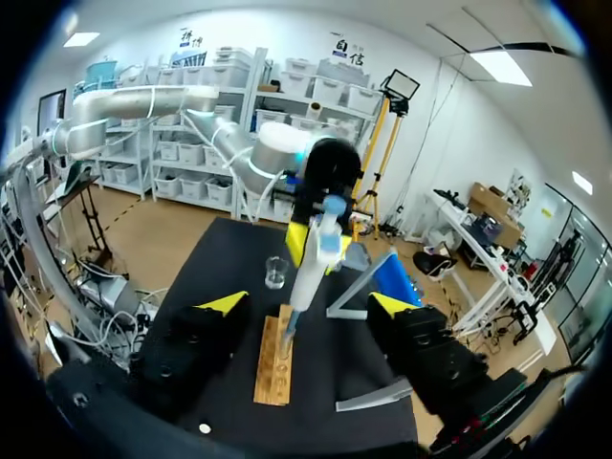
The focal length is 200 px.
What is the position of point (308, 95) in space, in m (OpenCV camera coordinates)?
(-0.016, -1.217, 1.646)

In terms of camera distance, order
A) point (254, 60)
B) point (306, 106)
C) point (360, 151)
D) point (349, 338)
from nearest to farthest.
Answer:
point (349, 338), point (254, 60), point (306, 106), point (360, 151)

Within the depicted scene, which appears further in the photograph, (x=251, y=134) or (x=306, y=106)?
(x=306, y=106)

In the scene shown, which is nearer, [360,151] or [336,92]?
[336,92]

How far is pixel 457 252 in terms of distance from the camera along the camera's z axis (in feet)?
8.806

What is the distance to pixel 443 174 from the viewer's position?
93.57 inches

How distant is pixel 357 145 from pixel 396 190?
857 mm

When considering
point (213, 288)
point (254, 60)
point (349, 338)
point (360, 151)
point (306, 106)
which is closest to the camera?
point (349, 338)

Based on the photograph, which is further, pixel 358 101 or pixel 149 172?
pixel 149 172

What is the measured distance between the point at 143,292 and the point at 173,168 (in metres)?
1.612

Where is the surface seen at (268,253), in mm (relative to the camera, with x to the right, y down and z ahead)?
(-152, 112, 720)

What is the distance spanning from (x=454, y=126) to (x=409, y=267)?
2.021 meters

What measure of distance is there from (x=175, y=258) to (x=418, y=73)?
3297 millimetres

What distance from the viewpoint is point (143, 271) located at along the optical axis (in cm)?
121.6

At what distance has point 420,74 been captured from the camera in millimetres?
1695

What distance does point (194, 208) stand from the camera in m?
2.102

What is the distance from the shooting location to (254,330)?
45.5 centimetres

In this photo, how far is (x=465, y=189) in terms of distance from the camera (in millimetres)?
2475

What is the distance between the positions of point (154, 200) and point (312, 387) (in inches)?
105.68

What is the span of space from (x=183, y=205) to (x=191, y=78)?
58.01 inches

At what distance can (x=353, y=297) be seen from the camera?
627mm

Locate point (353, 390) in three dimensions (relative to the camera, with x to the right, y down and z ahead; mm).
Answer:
(104, 403, 352)

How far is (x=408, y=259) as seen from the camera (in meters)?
2.288
